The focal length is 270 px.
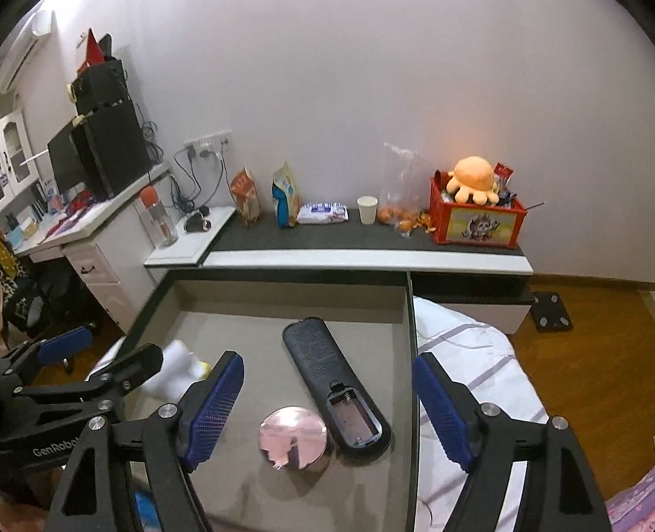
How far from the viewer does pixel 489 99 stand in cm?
71.2

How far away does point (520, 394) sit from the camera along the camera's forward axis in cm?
18.6

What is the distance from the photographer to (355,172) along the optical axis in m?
1.005

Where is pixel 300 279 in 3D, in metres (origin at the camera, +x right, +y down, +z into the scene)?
(-0.027, 0.014, 0.276)

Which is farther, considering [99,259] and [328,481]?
[99,259]

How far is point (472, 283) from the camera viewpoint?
816mm

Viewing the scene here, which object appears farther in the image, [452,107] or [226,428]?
[452,107]

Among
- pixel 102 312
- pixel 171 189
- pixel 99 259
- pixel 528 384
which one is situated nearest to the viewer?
pixel 528 384

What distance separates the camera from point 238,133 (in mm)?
955

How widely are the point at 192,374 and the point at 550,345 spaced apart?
4.497 ft

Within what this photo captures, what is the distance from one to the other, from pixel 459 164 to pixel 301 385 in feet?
2.844

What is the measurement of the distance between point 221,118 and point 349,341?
1.041 metres

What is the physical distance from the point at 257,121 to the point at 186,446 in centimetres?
108.1

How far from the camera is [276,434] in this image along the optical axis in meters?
0.149

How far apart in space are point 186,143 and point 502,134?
1.290 m

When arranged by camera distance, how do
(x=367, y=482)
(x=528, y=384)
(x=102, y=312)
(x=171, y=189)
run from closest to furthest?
(x=367, y=482)
(x=528, y=384)
(x=171, y=189)
(x=102, y=312)

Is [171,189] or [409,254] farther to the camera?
[171,189]

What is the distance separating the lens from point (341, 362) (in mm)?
230

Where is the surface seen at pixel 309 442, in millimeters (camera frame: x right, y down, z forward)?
(-11, 110, 144)

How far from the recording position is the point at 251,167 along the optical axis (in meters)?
1.048

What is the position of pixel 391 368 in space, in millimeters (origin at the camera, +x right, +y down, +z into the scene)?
(59, 94, 234)

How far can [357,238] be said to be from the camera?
939 millimetres

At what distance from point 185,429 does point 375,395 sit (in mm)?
186
